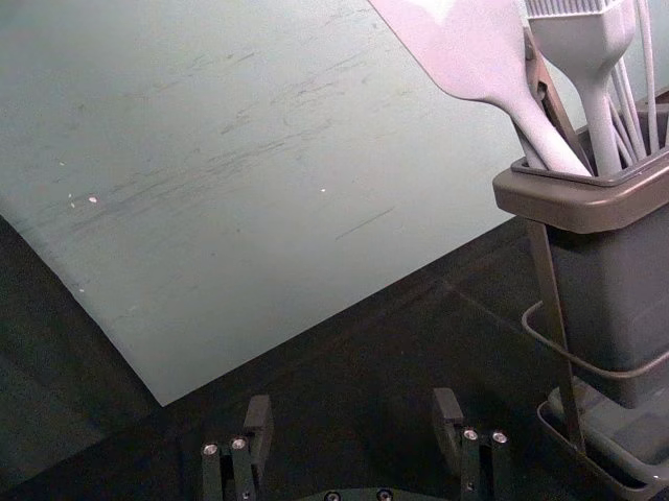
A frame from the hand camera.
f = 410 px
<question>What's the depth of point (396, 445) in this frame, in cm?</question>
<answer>Around 28.2 centimeters</answer>
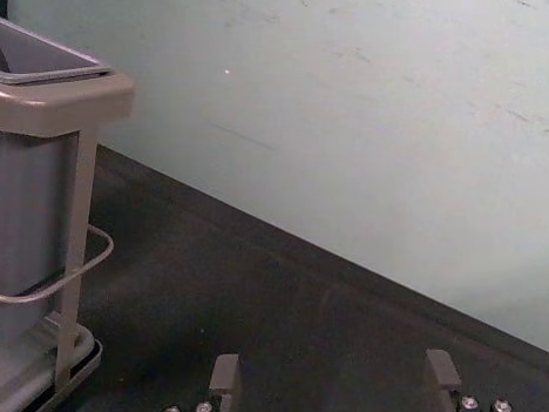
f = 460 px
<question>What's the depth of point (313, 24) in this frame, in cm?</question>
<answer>Around 64.3 centimeters</answer>
